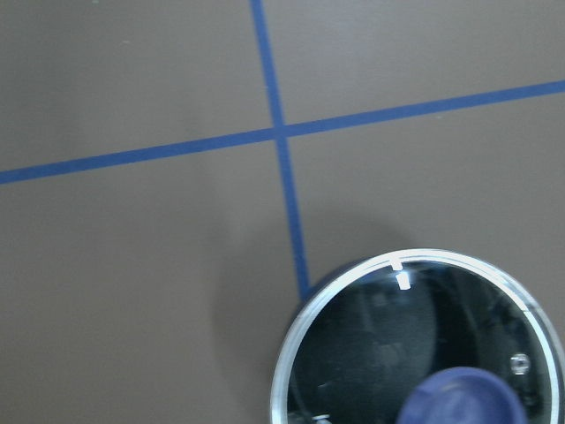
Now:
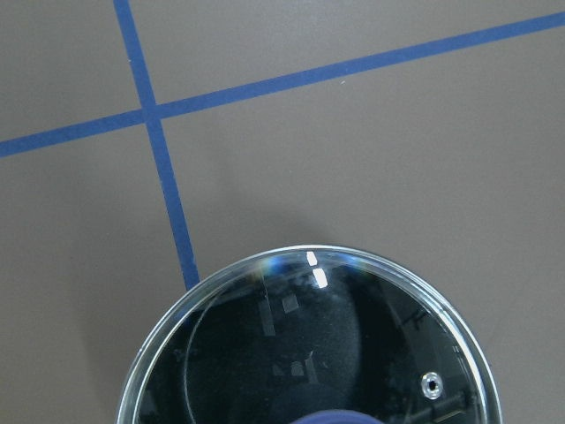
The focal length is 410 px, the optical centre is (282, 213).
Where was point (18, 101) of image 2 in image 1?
[172, 113]
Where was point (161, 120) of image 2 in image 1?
[288, 138]
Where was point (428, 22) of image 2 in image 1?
[513, 72]
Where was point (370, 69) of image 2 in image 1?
[462, 108]
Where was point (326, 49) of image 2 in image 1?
[426, 88]
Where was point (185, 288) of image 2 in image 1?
[297, 279]
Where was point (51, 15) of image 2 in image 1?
[202, 45]
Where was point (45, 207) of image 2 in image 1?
[188, 202]
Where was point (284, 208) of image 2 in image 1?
[384, 218]
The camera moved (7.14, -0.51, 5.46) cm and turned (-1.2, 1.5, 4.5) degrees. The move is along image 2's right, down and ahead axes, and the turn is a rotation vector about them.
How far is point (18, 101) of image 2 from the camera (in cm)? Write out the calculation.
In image 1: (172, 113)
Lens distortion: small
Corrected for the turn = (172, 113) rotated by (1.2, -1.5, -4.5) degrees = (152, 113)
Disparity in x = 152 − 18 = 134 px
Pixels from centre = 152 − 282 = -130 px
Depth = (focal length × move right − pixels from centre × move ahead) ÷ disparity = (410 × 7.14 − (-130) × 5.46) ÷ 134 = (2927.4 − (-709.8)) ÷ 134 = 3637.2 ÷ 134 = 27.1 cm
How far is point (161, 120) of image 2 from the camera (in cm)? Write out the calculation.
In image 1: (288, 138)
Lens distortion: small
Corrected for the turn = (288, 138) rotated by (1.2, -1.5, -4.5) degrees = (271, 129)
Disparity in x = 271 − 161 = 110 px
Pixels from centre = 271 − 282 = -11 px
Depth = (focal length × move right − pixels from centre × move ahead) ÷ disparity = (410 × 7.14 − (-11) × 5.46) ÷ 110 = (2927.4 − (-60.06)) ÷ 110 = 2987.46 ÷ 110 = 27.2 cm
